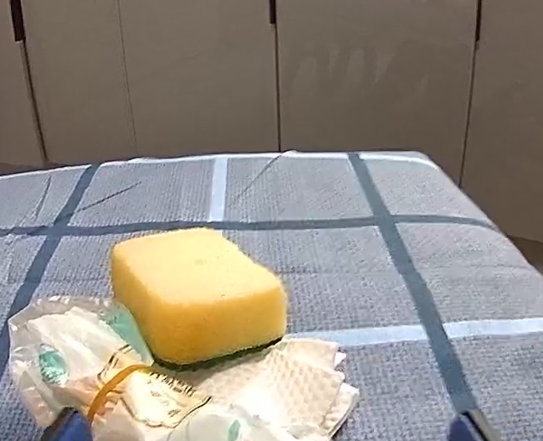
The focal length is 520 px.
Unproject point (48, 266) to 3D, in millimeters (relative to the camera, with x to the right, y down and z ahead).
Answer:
(-132, 25, 285)

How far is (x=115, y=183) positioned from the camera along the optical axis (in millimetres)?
373

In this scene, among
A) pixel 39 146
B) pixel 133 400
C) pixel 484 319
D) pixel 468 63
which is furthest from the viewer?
pixel 39 146

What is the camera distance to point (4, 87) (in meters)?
1.479

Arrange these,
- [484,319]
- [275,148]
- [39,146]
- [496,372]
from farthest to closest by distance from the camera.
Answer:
1. [39,146]
2. [275,148]
3. [484,319]
4. [496,372]

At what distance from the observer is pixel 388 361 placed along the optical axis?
0.215 meters

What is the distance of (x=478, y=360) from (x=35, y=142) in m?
1.616

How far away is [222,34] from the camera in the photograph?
114.1cm

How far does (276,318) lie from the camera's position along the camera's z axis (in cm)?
19.0

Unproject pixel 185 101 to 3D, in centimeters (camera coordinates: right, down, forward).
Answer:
(-21.3, -30.1, 126.3)

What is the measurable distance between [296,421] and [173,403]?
0.163ft

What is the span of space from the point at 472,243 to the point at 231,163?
0.623ft

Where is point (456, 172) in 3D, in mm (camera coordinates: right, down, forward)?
(400, -111, 1077)

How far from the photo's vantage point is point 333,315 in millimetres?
242

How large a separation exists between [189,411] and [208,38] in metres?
1.145

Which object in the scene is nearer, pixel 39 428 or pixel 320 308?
pixel 39 428

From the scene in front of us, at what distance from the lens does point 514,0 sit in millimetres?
857

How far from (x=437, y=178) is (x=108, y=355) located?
11.53 inches

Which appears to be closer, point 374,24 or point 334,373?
point 334,373

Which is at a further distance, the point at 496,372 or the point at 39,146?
the point at 39,146

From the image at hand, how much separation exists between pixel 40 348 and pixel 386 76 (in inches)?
39.30

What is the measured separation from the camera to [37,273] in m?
0.278

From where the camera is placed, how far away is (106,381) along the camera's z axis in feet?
0.490
